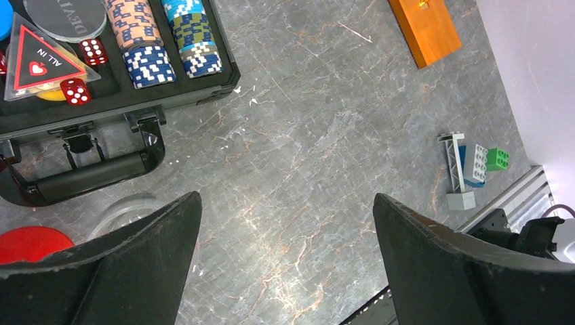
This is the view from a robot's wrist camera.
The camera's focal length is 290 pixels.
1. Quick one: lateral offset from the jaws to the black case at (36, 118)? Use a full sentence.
The left/right gap between the gripper fingers and the black case at (36, 118) measures 8 inches left.
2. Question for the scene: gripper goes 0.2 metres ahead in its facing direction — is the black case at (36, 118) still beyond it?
No
